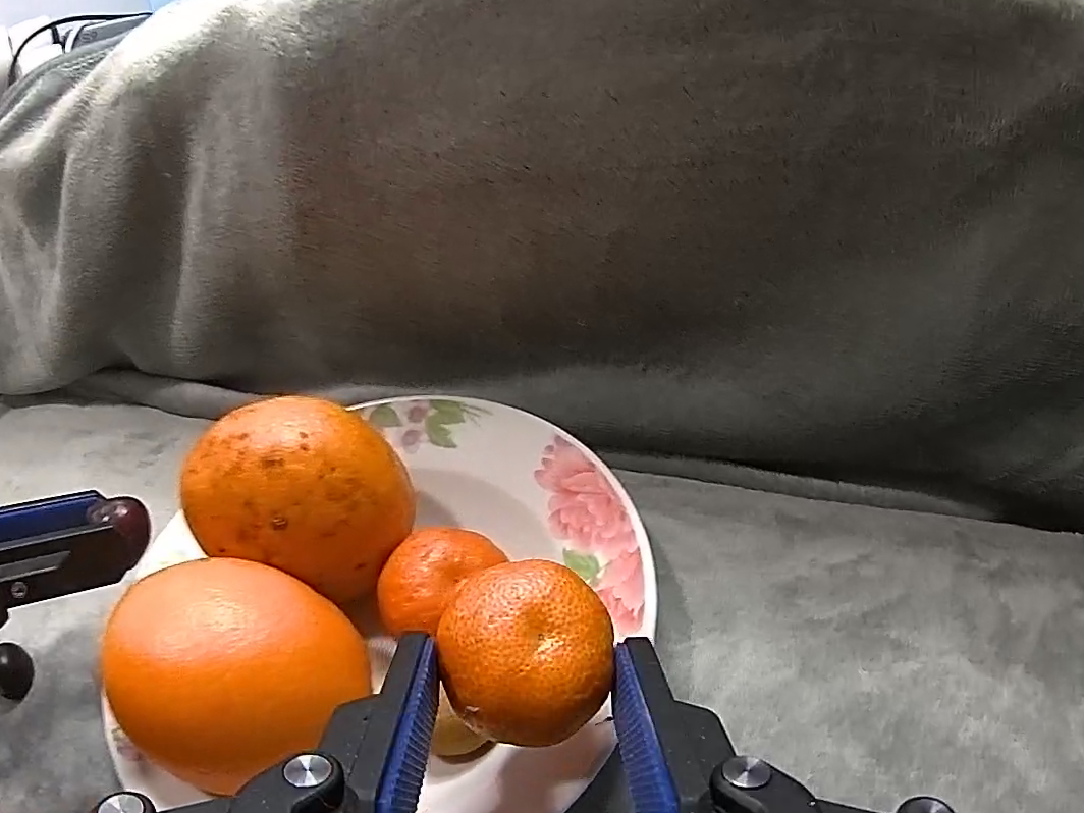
Question: Which one is farther, camera-wise: the small orange fruit seen at [527, 639] or the dark fruit seen at [6, 661]?
Answer: The dark fruit.

Question: depth from camera for the flowered plate seen at [499, 473]
Give it in cm.
Answer: 21.7 centimeters.

Question: In the real world, how wide is the small orange fruit seen at [527, 639] (cm)?
Answer: 3.3 centimeters.

